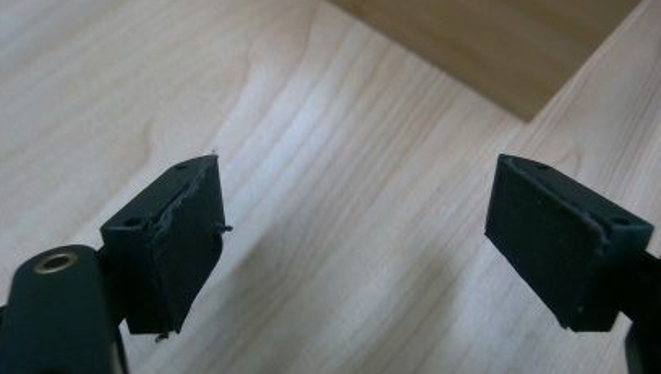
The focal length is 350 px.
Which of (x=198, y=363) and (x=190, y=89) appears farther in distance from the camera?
(x=190, y=89)

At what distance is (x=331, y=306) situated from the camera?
4.24 inches

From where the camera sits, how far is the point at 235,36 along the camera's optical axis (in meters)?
0.154

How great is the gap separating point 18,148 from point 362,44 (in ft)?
0.457

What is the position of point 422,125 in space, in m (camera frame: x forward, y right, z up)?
(0.137, 0.036, 0.024)

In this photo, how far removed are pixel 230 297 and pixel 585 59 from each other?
13.3cm

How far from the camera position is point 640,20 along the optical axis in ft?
0.551

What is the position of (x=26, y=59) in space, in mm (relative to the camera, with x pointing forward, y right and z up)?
(145, -126, 53)

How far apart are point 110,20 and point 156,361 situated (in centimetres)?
14.5

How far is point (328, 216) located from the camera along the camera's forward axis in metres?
0.120

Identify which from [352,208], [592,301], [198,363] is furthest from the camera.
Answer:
[352,208]

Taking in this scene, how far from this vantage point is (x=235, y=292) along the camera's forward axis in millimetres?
109

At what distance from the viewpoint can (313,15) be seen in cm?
16.2

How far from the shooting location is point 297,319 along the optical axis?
0.106 m

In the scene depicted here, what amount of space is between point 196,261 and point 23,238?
0.080 m

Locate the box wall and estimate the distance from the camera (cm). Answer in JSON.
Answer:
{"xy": [493, 39], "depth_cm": 12.4}

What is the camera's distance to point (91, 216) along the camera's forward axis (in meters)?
0.118

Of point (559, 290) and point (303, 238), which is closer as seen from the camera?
point (559, 290)
